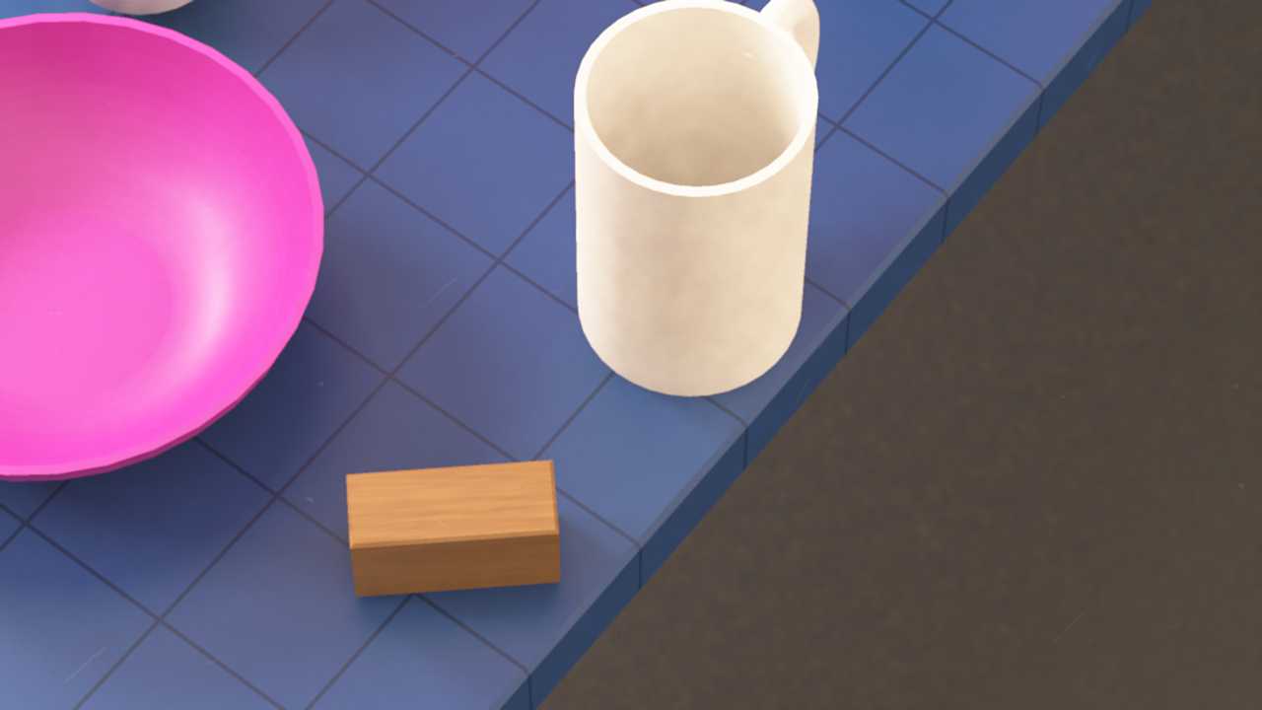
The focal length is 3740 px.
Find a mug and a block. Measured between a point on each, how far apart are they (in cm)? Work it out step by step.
Mug: pixel (685, 249), depth ≈ 107.9 cm
Block: pixel (454, 528), depth ≈ 108.7 cm
Offset across the image ≈ 10.5 cm
Depth offset = 108.7 − 107.9 = 0.8 cm
Distance = √(offset across the image² + depth offset²) = √(10.5² + 0.8²) = 10.5 cm
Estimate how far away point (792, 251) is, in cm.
110.9
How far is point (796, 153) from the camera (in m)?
1.063
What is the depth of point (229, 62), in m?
1.159
